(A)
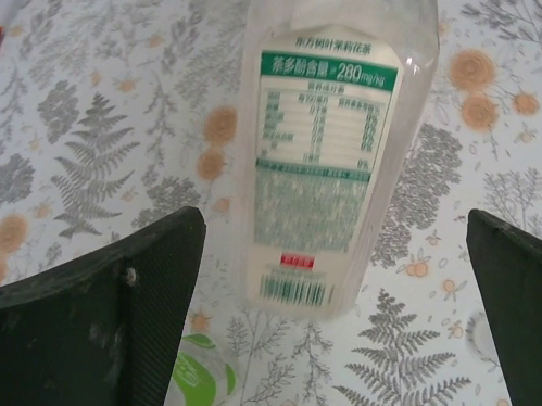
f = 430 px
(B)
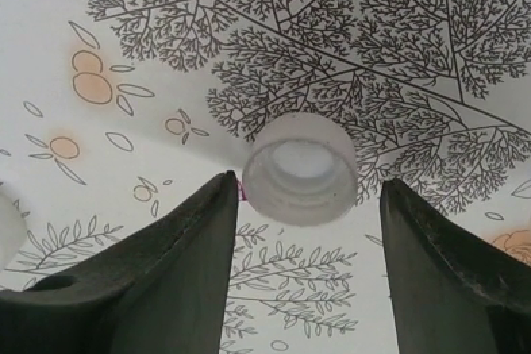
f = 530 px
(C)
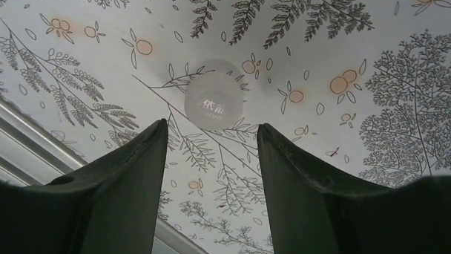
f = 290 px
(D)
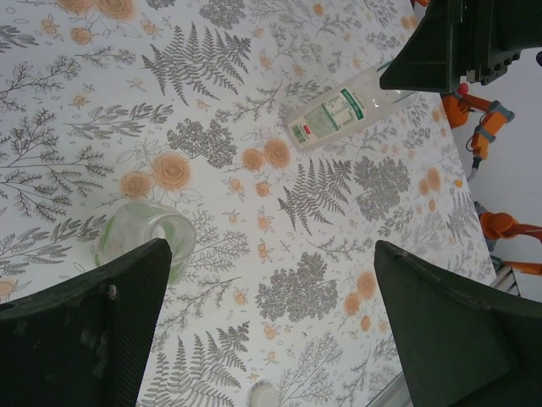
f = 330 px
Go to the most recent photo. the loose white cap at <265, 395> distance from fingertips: 30 cm
